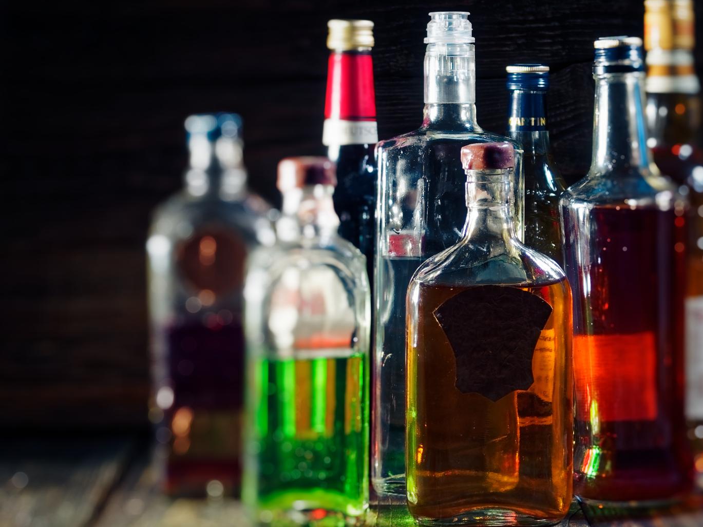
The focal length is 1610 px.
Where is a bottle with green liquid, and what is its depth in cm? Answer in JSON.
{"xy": [308, 362], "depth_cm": 86.4}
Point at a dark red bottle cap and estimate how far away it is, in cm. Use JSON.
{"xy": [305, 172], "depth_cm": 74.6}
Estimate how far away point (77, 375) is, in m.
1.29
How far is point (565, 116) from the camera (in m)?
0.67
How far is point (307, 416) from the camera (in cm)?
87.9
